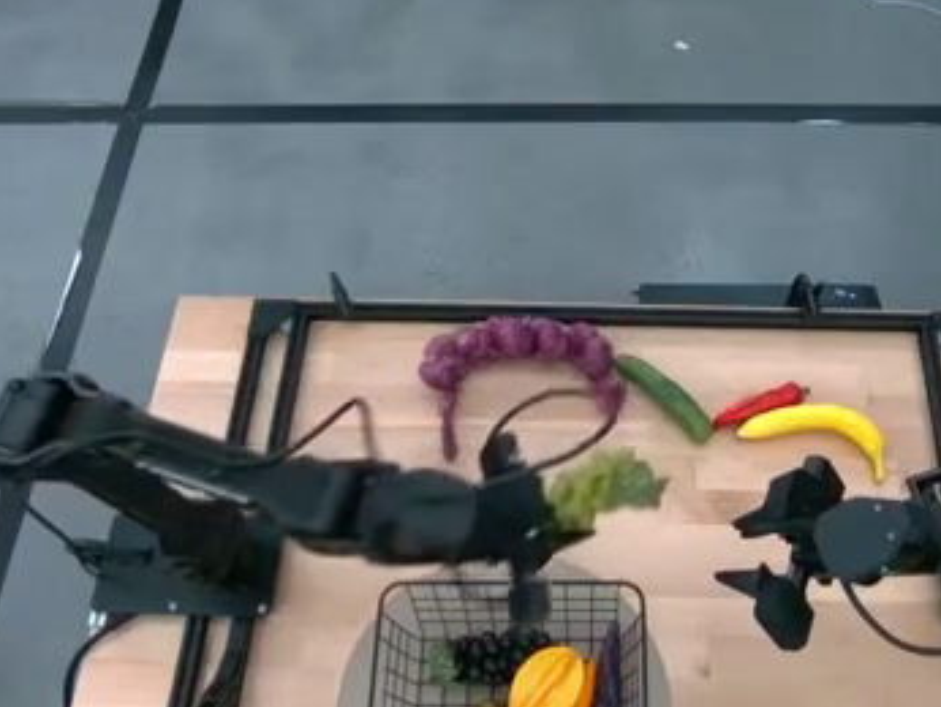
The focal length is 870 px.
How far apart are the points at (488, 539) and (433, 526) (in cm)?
9.3
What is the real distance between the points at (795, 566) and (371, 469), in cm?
38.1
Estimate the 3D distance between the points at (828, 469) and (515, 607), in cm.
31.6
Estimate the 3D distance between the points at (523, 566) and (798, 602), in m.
0.243
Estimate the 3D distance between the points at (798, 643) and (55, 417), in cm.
64.2
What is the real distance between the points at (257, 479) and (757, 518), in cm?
45.6
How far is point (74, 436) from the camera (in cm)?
65.6
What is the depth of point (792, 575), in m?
0.773
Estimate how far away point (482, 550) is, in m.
0.766
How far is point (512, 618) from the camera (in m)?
0.766
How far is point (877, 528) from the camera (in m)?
0.646
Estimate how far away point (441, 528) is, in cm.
66.7
